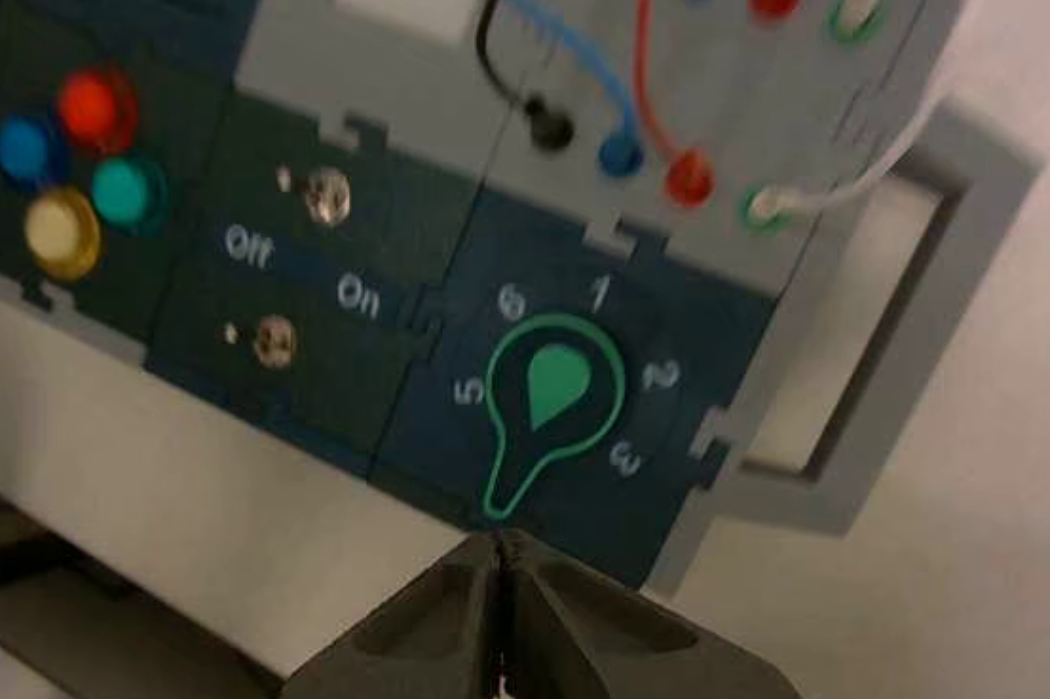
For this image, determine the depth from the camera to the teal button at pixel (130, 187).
about 29.4 centimetres
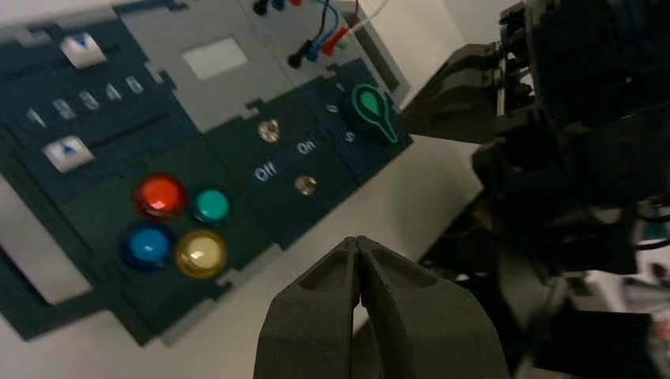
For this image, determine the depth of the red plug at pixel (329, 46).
about 33.9 centimetres
